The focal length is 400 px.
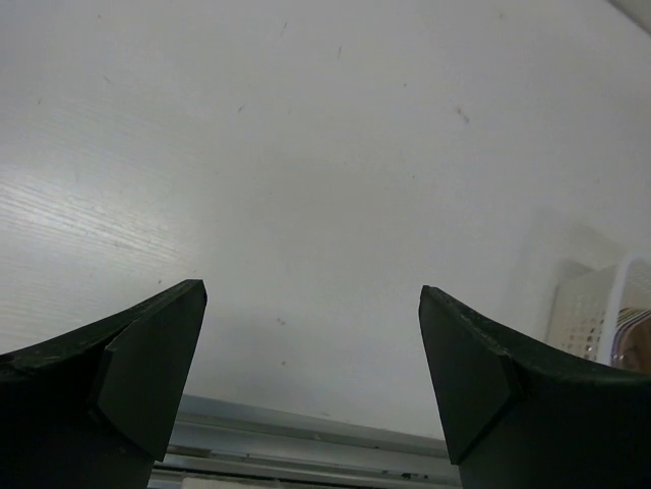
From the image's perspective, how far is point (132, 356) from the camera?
0.097 m

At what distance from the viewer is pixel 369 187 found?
44.0cm

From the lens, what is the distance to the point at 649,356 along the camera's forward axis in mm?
492

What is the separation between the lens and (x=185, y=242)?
1.190 ft

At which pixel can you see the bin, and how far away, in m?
(585, 311), 0.473 m

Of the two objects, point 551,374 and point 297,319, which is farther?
point 297,319

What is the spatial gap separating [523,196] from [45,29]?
0.549 m

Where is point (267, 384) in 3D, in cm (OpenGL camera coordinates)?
(-5.6, -13.1, -38.3)

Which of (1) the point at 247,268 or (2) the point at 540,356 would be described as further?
(1) the point at 247,268

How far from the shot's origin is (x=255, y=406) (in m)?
0.379

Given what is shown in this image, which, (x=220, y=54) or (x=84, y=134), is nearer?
(x=84, y=134)

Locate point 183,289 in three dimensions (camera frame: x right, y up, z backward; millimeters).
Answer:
(-47, -14, -133)

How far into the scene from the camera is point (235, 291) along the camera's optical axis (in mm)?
377

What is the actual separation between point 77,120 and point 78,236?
0.325ft

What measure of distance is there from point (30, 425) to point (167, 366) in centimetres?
5.4

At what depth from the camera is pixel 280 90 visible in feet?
1.339

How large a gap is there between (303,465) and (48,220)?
324mm

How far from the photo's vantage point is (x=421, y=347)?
452 millimetres
